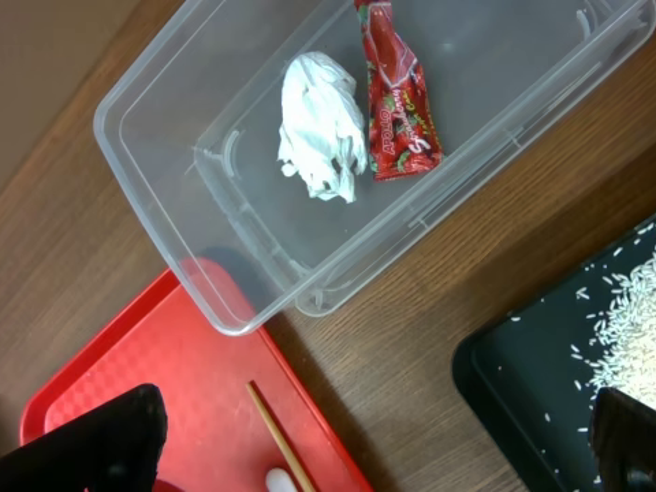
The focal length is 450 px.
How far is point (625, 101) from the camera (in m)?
0.287
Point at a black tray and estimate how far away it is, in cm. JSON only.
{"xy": [515, 368], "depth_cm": 30.6}
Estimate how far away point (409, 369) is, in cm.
33.0
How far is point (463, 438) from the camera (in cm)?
31.8
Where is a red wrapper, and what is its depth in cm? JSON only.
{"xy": [403, 138], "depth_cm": 30.2}
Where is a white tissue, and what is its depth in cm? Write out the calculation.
Pixel: (321, 123)
Edge pixels: (320, 197), (327, 56)
Span in pixels = √((327 − 320)² + (197 − 56)²) = 141 px
True span ≈ 10.0 cm
Distance from the camera = focal length × true span / span in pixels = 450 × 10.0 / 141 = 31.9 cm
